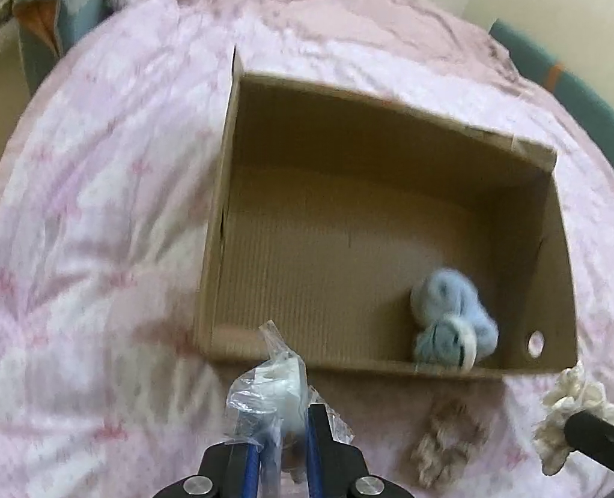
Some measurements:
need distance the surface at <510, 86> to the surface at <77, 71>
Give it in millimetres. roughly 1214 millimetres
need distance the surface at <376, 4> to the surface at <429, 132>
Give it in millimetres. roughly 1239 millimetres
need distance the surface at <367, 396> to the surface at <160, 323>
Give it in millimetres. roughly 165 millimetres
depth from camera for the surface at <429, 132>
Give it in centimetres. It's roughly 27.3 centimetres from the lens.
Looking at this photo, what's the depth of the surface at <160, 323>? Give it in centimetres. Its depth is about 24.8 centimetres.
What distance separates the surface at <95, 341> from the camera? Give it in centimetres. Approximately 22.6 centimetres.
